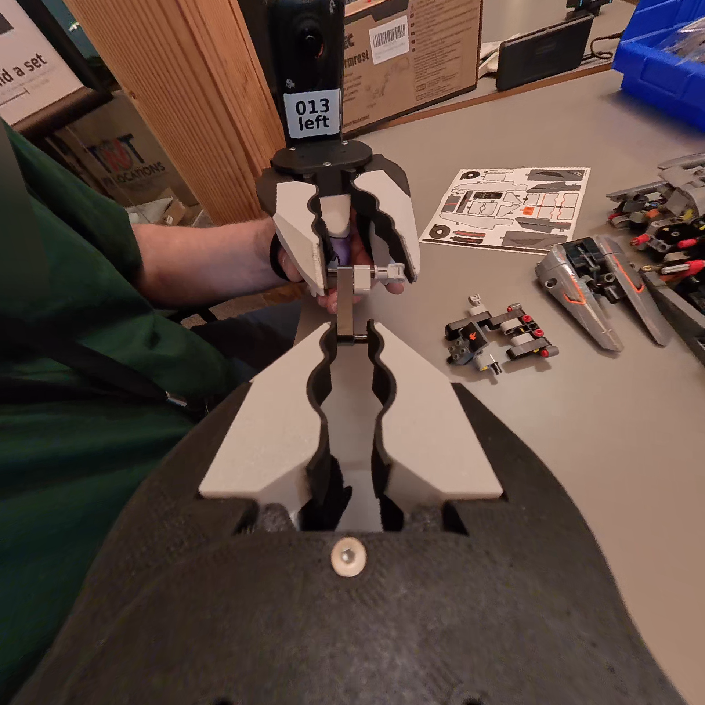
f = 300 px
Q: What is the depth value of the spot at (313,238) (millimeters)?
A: 149 millimeters
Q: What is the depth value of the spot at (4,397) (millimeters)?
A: 157 millimeters
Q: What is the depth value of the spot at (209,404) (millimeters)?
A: 263 millimeters
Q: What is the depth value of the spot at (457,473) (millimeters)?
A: 67 millimeters
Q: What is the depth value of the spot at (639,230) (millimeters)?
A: 280 millimeters
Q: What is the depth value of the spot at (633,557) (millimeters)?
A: 159 millimeters
